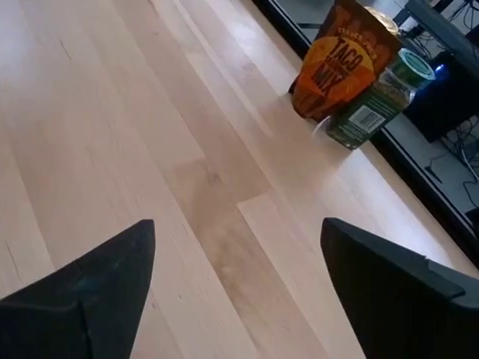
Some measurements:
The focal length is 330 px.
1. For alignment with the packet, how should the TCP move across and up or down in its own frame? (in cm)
13.4 cm to the right; 6.6 cm up.
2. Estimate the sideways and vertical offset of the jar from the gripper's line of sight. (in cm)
16.7 cm to the right; 1.5 cm up.
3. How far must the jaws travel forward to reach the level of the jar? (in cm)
About 23.8 cm.
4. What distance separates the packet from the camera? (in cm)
About 31.8 cm.
